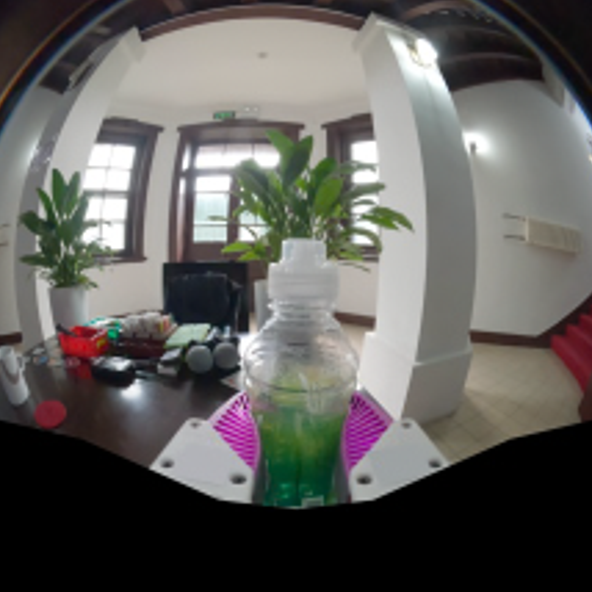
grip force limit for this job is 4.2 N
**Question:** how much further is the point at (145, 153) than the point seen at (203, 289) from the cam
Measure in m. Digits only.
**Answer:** 1.68

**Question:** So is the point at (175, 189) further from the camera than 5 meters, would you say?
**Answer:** No

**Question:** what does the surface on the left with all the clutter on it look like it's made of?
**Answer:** it looks like dark, polished wood.

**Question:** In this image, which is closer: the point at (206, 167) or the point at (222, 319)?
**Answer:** point at (222, 319)

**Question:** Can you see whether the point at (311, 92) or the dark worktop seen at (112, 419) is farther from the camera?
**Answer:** point at (311, 92)

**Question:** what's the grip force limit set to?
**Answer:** 4.2 N

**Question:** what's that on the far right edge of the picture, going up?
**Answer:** red-covered stairs

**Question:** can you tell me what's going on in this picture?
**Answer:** a gripper with purple ribbed pads is around a clear bottle of green liquid, in a white room with potted plants, a cluttered dark table and wood-framed windows.

